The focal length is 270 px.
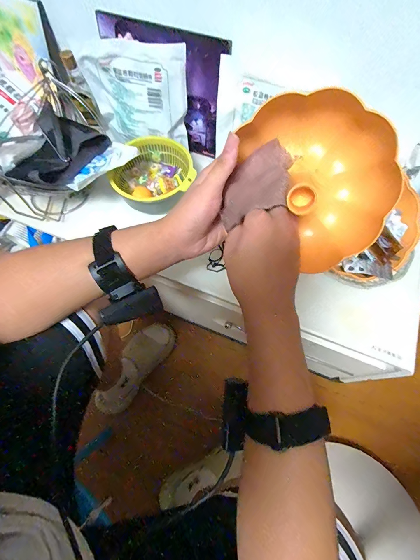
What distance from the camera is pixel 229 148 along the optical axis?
0.880 feet

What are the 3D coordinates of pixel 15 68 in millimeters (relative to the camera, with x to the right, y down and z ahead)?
(-424, -459, 591)

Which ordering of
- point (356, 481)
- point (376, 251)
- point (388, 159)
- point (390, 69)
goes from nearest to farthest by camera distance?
point (388, 159)
point (376, 251)
point (356, 481)
point (390, 69)

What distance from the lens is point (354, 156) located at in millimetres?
289

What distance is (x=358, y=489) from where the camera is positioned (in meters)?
0.67

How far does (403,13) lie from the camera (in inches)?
26.74

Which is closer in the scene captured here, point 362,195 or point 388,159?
point 388,159

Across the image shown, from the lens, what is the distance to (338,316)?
1.519 feet

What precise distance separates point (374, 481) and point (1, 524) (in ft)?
2.50

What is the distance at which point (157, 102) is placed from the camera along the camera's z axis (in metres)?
0.48

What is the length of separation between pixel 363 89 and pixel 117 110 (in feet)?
2.47

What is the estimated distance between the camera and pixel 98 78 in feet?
1.54

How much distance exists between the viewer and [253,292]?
0.914ft

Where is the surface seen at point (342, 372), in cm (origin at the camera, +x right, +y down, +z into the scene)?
(28.6, 19.9, 58.6)

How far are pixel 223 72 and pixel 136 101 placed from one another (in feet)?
0.53

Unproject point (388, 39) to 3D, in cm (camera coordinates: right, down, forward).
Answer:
(48.0, -64.9, 73.3)

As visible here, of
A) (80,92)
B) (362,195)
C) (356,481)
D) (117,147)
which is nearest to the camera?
(362,195)

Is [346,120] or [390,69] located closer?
[346,120]

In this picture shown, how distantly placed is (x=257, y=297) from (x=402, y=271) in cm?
34.1

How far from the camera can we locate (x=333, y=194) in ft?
1.05

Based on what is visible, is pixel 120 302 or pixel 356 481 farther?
pixel 356 481

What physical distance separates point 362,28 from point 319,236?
0.81m

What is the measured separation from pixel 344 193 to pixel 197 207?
0.17 meters
